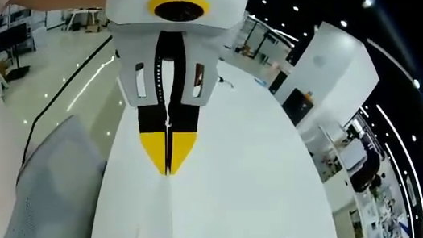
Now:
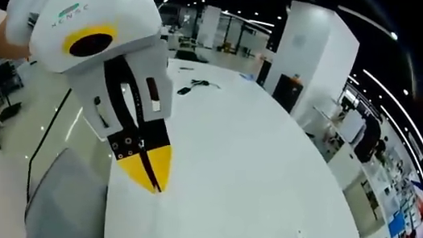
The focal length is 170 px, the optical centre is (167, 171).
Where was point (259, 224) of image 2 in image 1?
[251, 228]
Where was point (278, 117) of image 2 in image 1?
[285, 129]
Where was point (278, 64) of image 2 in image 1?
[294, 78]
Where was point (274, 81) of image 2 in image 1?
[286, 92]
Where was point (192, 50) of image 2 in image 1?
hidden
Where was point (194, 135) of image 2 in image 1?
[202, 127]
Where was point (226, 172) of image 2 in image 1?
[227, 170]
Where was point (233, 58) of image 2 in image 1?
[249, 62]
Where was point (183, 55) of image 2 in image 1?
hidden
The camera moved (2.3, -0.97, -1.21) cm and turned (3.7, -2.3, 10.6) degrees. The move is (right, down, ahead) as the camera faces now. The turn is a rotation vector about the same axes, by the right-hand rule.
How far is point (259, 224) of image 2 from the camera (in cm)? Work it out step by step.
Same point in image 1: (251, 228)
Lens distortion: too large to triangulate
Estimated depth ≈ 43.0 cm
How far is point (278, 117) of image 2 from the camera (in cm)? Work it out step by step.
Same point in image 1: (285, 129)
Lens distortion: too large to triangulate
Estimated depth ≈ 91.8 cm
